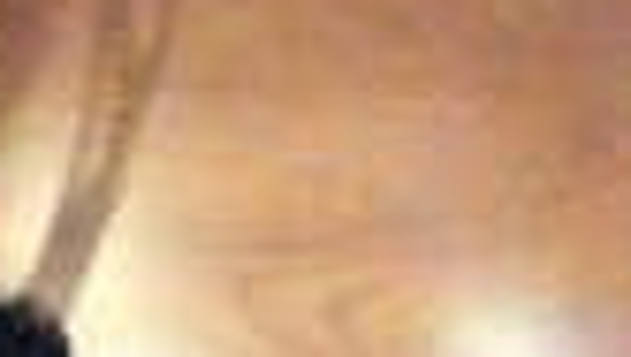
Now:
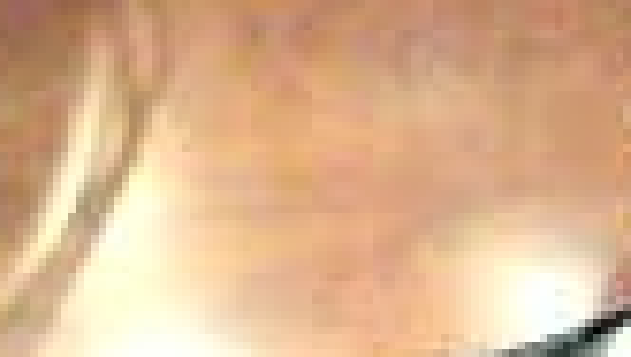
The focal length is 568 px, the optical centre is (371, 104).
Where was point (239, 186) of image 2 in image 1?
out of view
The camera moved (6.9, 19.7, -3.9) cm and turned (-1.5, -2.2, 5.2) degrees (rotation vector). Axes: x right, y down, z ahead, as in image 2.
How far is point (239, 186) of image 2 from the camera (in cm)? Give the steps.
Same point in image 1: out of view, so can't triangulate
Estimated depth ≈ 27.9 cm
